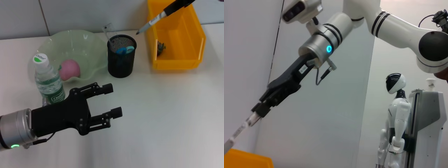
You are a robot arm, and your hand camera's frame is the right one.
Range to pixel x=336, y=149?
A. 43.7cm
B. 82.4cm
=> B
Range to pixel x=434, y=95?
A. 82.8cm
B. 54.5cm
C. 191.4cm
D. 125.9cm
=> C
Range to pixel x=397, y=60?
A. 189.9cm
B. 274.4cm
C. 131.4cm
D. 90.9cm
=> B
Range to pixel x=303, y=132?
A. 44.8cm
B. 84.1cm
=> B
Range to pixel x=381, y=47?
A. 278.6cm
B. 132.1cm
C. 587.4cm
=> A
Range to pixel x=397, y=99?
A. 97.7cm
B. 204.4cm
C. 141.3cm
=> B
